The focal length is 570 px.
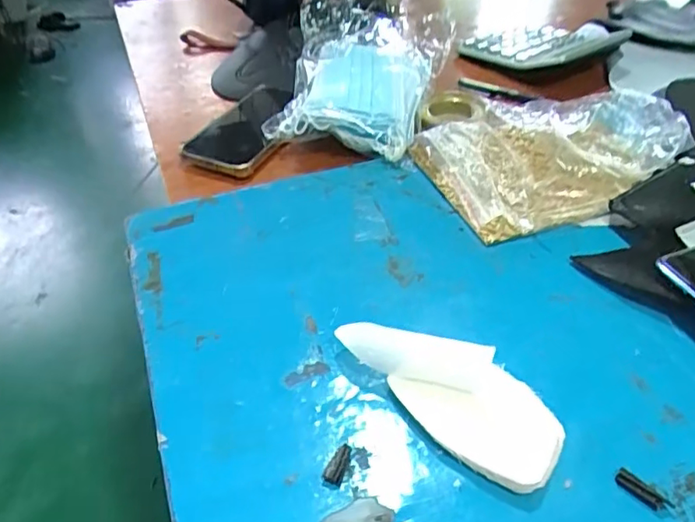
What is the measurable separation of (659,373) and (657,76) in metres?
0.56

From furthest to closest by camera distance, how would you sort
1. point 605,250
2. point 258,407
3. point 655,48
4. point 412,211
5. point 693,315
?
point 655,48
point 412,211
point 605,250
point 693,315
point 258,407

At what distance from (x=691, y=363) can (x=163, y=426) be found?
0.32 meters

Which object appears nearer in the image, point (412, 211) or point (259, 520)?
point (259, 520)

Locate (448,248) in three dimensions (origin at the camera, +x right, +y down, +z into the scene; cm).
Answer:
(7.7, -0.9, 43.2)

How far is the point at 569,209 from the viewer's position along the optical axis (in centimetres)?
46.4

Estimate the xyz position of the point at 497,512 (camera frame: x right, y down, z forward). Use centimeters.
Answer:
(7.4, 12.3, 27.8)

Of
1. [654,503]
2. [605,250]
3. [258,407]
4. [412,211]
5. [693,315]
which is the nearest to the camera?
[654,503]

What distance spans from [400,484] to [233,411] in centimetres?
10.4

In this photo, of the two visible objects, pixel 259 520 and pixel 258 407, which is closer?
pixel 259 520

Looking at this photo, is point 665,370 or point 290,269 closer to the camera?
point 665,370

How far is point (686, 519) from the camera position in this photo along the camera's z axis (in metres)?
0.27

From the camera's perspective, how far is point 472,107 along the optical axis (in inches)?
22.53

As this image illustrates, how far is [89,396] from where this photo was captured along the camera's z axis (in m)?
1.39

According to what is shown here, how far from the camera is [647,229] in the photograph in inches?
16.68

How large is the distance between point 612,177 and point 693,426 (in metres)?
0.24

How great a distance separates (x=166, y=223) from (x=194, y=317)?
12.2 cm

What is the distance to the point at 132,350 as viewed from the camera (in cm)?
139.7

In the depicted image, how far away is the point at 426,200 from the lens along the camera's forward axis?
1.608 feet

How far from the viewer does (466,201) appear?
0.47 meters

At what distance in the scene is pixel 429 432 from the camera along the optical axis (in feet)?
1.02

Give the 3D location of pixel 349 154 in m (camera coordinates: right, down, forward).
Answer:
(0.002, -0.104, 0.558)

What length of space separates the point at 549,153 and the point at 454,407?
0.32 m
